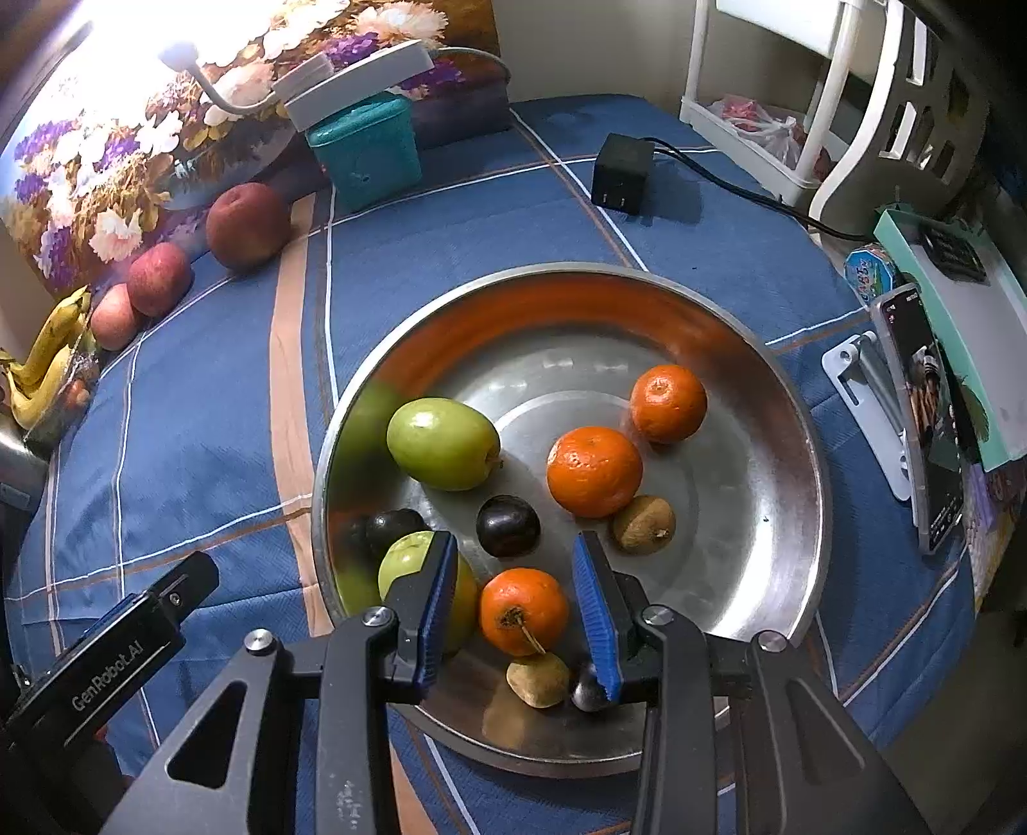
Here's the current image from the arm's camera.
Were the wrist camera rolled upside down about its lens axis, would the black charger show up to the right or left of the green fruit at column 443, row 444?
left
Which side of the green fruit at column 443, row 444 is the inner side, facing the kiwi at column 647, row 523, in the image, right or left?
right
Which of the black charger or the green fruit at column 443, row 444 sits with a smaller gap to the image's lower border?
the green fruit
